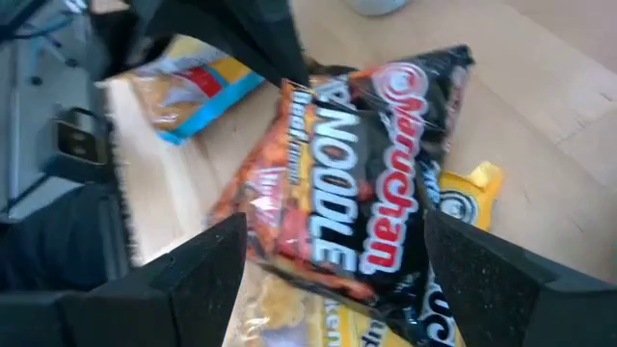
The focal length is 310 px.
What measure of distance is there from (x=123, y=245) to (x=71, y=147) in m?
0.10

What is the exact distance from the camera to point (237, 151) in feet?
0.81

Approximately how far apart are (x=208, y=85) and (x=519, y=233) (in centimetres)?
22.2

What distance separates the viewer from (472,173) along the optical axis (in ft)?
0.55

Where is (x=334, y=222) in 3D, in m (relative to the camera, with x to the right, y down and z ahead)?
(0.011, 0.020, 0.128)

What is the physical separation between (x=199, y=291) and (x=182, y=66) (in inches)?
8.52

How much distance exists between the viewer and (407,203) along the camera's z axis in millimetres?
128

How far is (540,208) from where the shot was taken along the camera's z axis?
0.15m

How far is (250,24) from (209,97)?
11.1cm

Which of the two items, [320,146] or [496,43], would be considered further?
[496,43]

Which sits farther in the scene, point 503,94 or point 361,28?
point 361,28

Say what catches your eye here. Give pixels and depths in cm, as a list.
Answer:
- yellow packet [461,193]: 15.4 cm

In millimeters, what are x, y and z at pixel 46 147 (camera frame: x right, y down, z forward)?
(-217, -21, 259)

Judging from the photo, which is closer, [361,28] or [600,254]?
[600,254]

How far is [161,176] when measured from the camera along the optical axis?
27.5cm

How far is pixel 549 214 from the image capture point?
5.96 inches

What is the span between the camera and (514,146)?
16.8cm

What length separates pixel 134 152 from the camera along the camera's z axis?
30.2 centimetres
